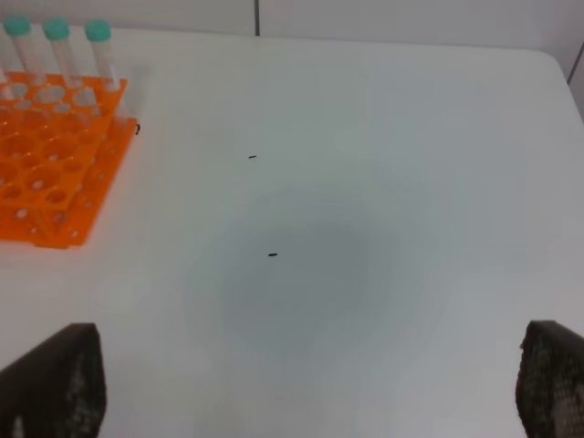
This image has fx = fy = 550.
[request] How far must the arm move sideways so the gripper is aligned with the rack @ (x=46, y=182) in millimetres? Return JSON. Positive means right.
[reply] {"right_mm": -202}
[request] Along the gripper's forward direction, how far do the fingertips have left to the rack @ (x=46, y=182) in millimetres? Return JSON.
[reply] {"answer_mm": 332}
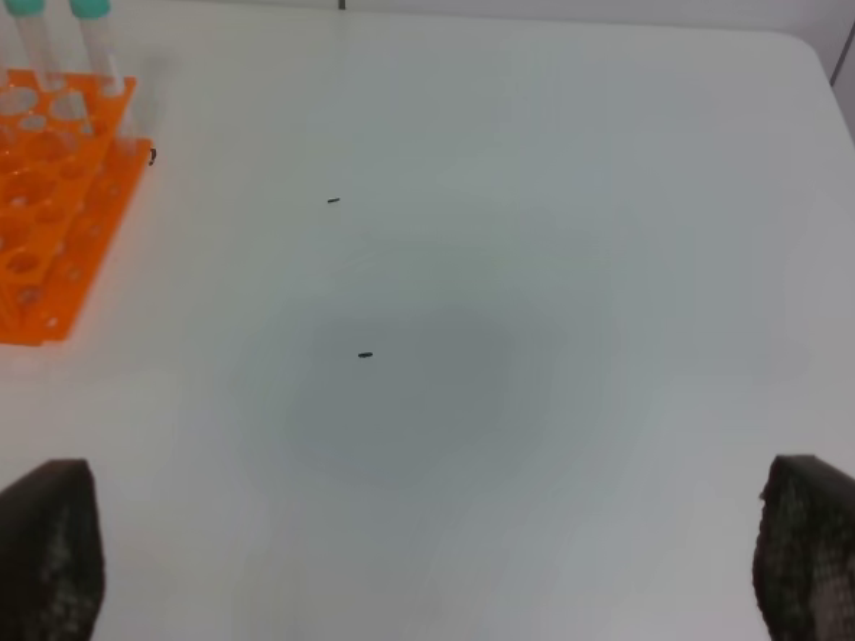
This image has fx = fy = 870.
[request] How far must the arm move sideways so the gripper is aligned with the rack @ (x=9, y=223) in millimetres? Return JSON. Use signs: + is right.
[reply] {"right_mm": -204}
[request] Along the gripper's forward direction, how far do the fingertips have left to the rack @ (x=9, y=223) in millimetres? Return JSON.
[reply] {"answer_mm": 338}
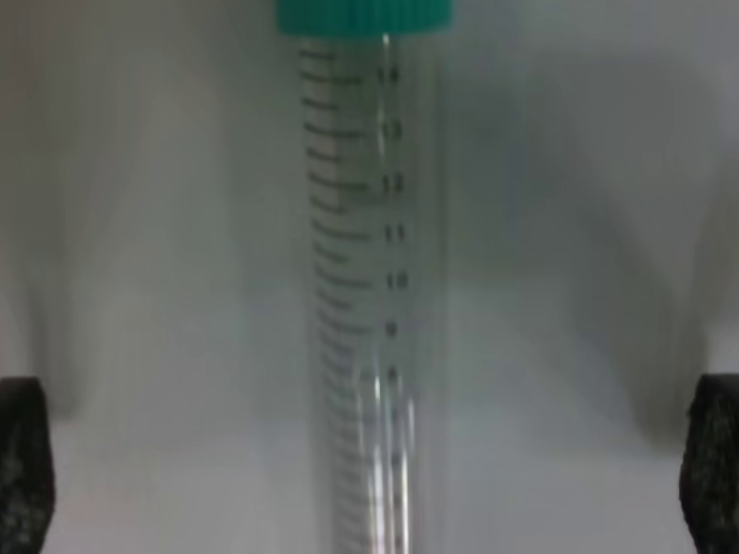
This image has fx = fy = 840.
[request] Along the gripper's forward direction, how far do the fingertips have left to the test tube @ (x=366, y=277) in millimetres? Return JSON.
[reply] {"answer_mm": 16}
